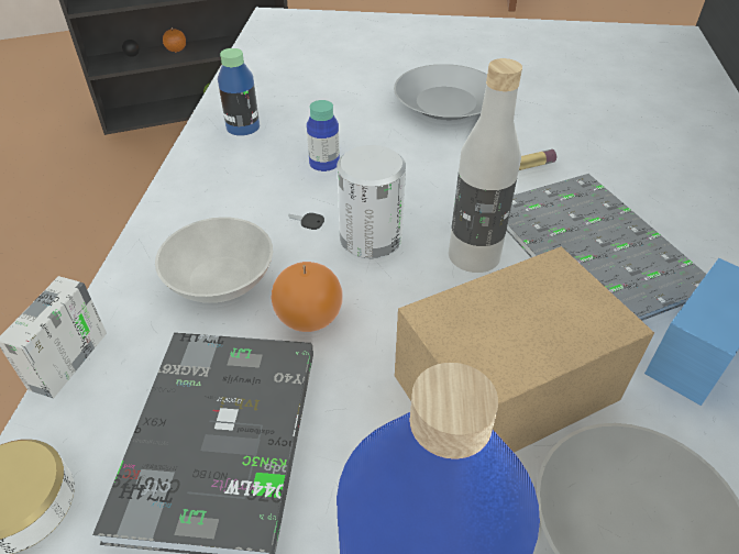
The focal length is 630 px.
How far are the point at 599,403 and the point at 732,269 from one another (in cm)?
18.8

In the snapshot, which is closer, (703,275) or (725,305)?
(725,305)

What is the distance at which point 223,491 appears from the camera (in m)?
0.502

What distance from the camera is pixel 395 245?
0.722 metres

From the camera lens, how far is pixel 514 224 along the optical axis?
75.2 cm

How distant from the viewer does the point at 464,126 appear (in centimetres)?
92.6

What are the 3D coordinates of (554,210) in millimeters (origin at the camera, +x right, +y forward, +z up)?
(226, 771, 81)

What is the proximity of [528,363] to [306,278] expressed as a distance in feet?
0.744

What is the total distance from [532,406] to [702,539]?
160mm

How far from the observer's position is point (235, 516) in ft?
1.601

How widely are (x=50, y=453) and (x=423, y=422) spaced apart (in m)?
0.415

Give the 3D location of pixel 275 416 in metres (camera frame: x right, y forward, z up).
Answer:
(-0.083, 0.552, -0.122)

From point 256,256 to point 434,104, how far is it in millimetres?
419

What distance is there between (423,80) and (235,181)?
36.6cm

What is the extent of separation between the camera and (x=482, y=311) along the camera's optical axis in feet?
1.754

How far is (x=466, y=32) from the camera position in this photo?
1155 millimetres

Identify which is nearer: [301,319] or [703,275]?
[301,319]

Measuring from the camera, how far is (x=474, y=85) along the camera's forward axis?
3.256 ft

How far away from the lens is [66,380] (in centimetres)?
59.7

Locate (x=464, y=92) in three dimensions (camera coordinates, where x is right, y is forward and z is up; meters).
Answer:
(0.149, 0.989, 0.289)
